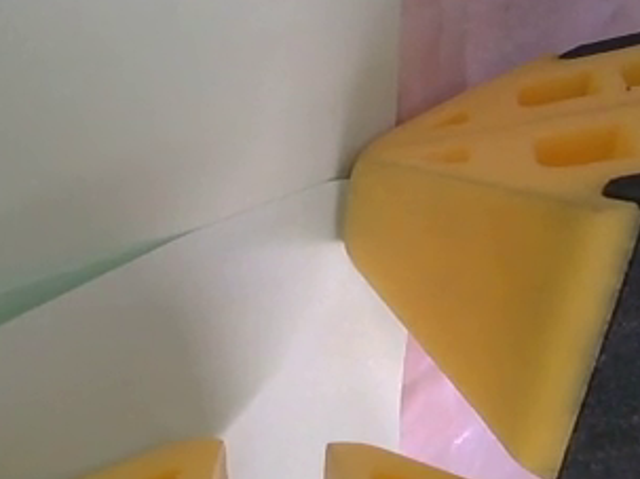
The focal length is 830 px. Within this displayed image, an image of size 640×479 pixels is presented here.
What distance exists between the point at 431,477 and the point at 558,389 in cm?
1.5

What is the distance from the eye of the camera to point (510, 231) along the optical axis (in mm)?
85

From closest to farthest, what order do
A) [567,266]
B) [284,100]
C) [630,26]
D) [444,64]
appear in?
[567,266] < [284,100] < [444,64] < [630,26]

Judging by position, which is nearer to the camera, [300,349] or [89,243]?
[89,243]

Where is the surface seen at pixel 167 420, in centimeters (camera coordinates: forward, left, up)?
(10.1, 1.8, -2.2)

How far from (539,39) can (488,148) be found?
0.161 feet

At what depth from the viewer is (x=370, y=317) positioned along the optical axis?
0.415ft

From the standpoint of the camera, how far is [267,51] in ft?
0.307

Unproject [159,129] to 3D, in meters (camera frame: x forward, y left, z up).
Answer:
(0.086, 0.017, 0.012)

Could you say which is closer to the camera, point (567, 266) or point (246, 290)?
point (567, 266)

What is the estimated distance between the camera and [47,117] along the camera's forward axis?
0.076 m

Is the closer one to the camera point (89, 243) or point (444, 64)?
point (89, 243)

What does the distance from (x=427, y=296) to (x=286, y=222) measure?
20mm

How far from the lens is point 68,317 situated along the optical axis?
0.279 feet

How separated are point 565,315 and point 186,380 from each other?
0.046 metres

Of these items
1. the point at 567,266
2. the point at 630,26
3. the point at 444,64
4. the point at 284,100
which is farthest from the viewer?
the point at 630,26

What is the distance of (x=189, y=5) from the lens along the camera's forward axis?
0.083 meters

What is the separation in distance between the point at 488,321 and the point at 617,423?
1.6cm

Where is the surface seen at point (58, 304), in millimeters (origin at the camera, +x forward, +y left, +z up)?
(84, 27, -7)

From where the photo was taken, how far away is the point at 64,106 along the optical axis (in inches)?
3.02

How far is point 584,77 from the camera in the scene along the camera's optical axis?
11.3cm

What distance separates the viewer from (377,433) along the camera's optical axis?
0.139 m

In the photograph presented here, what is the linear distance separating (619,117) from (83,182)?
6.1 cm
